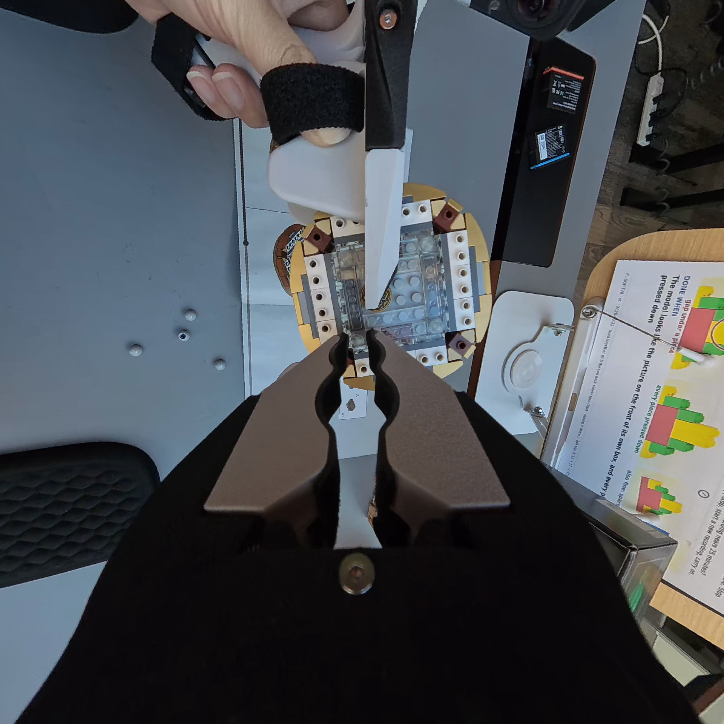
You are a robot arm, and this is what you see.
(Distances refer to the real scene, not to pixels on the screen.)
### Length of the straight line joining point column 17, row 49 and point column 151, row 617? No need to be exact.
It's about 15 inches.

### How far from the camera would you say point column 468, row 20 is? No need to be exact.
13 inches from the camera.

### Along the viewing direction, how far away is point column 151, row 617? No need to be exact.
About 2 inches from the camera.

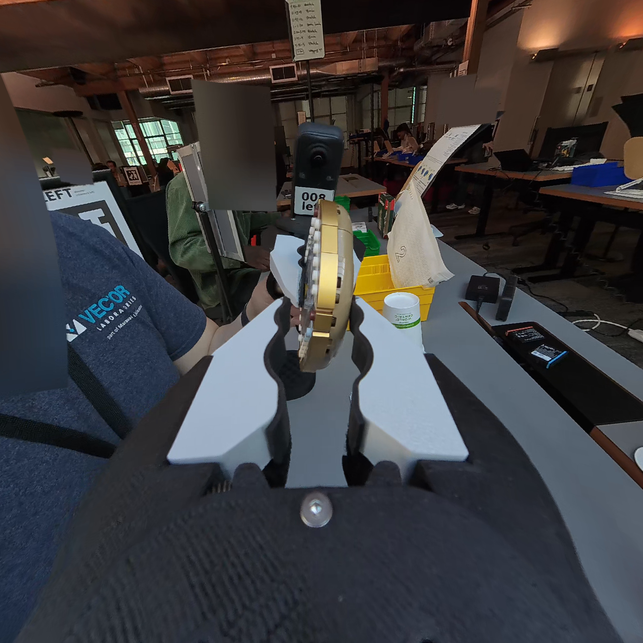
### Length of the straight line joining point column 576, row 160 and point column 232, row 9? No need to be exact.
It's about 180 inches.

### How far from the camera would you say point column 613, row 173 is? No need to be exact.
64 inches from the camera.

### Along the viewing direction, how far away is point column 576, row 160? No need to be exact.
About 80 inches from the camera.

